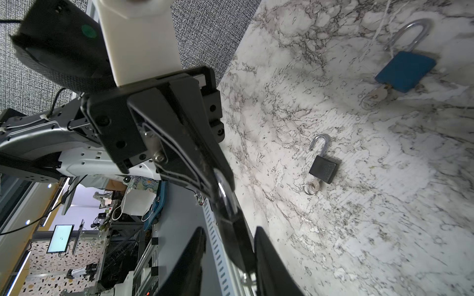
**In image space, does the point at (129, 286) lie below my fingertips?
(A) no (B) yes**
(B) yes

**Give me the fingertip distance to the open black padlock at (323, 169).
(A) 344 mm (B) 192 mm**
(B) 192 mm

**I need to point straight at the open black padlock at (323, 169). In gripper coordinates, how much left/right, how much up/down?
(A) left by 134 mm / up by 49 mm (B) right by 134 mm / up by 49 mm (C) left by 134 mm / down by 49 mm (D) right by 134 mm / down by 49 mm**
(D) right by 134 mm / down by 49 mm

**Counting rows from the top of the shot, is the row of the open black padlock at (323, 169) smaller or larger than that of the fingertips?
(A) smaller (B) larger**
(A) smaller

